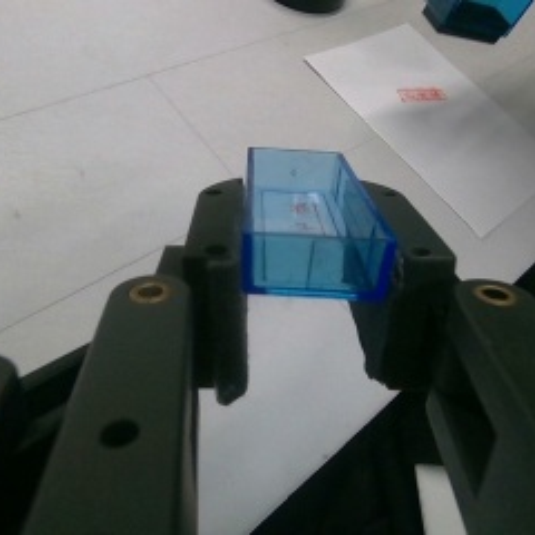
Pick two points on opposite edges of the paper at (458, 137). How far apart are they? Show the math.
Real span ≈ 14.6 cm
Edge pixels: (362, 40), (522, 202)
Span in the image = √((522 − 362)² + (202 − 40)²) = 228 px
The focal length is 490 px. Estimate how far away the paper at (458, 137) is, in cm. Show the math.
Depth = focal length × real span ÷ span in the image = 490 × 14.6 ÷ 228 = 31.4 cm
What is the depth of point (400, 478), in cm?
20.0
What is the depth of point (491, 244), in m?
0.260
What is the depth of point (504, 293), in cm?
8.1
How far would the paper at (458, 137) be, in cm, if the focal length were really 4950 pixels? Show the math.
Depth = focal length × real span ÷ span in the image = 4950 × 14.6 ÷ 228 = 317.0 cm
